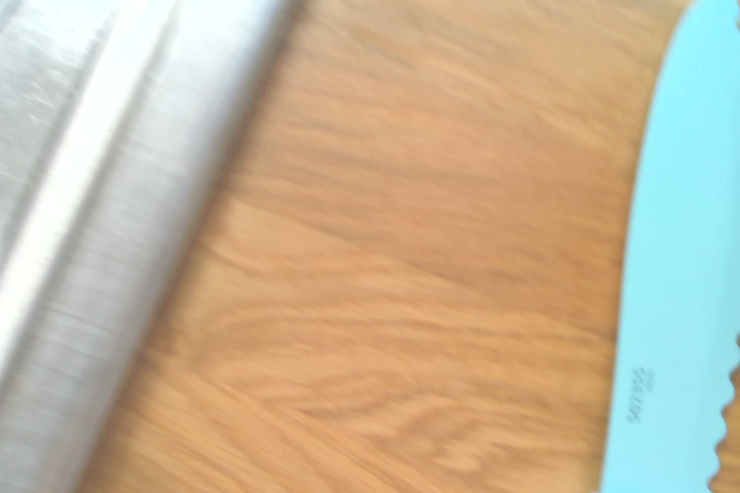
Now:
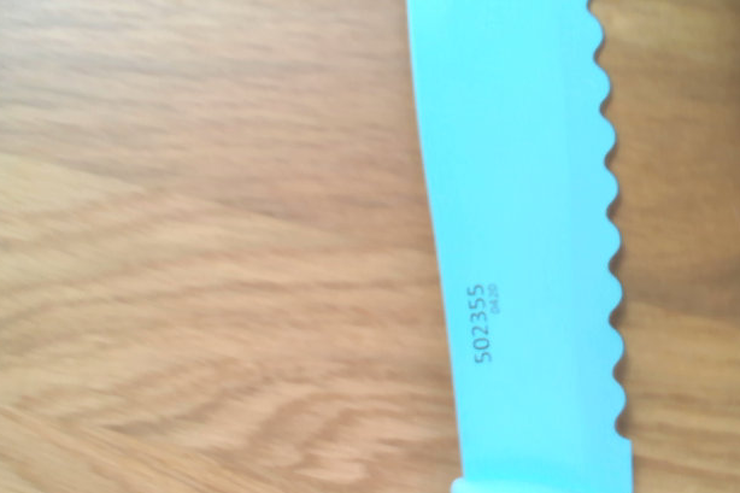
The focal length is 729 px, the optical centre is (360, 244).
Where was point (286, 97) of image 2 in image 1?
[468, 197]
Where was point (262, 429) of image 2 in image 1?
[410, 426]
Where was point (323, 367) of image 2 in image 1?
[460, 389]
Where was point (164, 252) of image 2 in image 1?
[363, 293]
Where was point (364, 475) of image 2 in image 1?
[478, 467]
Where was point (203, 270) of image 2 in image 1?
[388, 309]
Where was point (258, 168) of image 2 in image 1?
[440, 244]
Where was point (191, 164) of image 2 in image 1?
[393, 234]
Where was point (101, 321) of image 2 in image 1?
[311, 334]
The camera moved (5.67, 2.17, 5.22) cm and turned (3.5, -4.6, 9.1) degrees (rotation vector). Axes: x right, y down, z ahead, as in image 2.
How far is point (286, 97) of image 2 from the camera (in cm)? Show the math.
Same point in image 1: (468, 197)
Lens distortion: small
Without the rotation = (468, 197) rotated by (-3.5, 4.6, -9.1) degrees = (523, 220)
Parallax in x = 523 - 286 = 237 px
Pixels from centre = 523 - 360 = 163 px
Depth = (focal length * move right - pixels from centre * move ahead) / parallax = (729 * 5.67 - 163 * 5.22) / 237 = (4133.43 - 850.86) / 237 = 3282.57 / 237 = 13.9 cm
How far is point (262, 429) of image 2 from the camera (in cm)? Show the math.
Same point in image 1: (410, 426)
Lens distortion: small
Without the rotation = (410, 426) rotated by (-3.5, 4.6, -9.1) degrees = (503, 461)
Parallax in x = 503 - 262 = 241 px
Pixels from centre = 503 - 360 = 143 px
Depth = (focal length * move right - pixels from centre * move ahead) / parallax = (729 * 5.67 - 143 * 5.22) / 241 = (4133.43 - 746.46) / 241 = 3386.97 / 241 = 14.1 cm
